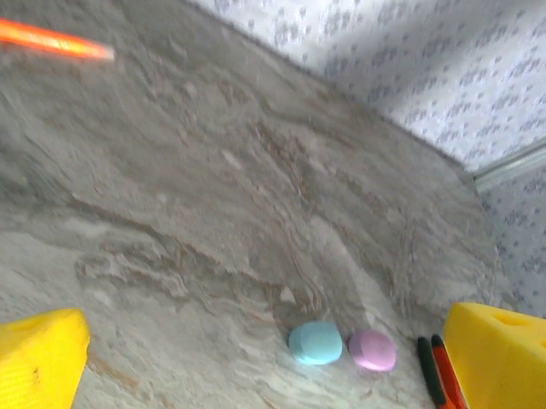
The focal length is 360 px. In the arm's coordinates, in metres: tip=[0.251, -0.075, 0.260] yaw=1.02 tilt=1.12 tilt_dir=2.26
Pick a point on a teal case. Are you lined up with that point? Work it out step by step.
Teal case: pixel (316, 343)
Where the gripper would land if it went straight down: (80, 386)
Offset right in the picture ≈ 0.212 m
Offset up in the picture ≈ 0.049 m
Picture right, in the arm's axes = (cos(yaw), sin(yaw)) = (cos(1.02), sin(1.02)) = (0.523, 0.852)
Picture up, in the arm's axes = (-sin(yaw), cos(yaw)) = (-0.852, 0.523)
Move = offset right * picture right + offset up * picture up = 0.212 * (0.523, 0.852) + 0.049 * (-0.852, 0.523) = (0.069, 0.206) m
Target = tip + move = (0.251, -0.075) + (0.069, 0.206) = (0.320, 0.131) m
Length of the move = sqrt(0.069^2 + 0.206^2) = 0.217 m
Lined up (within 0.02 m)? 0.217 >= 0.02, so no
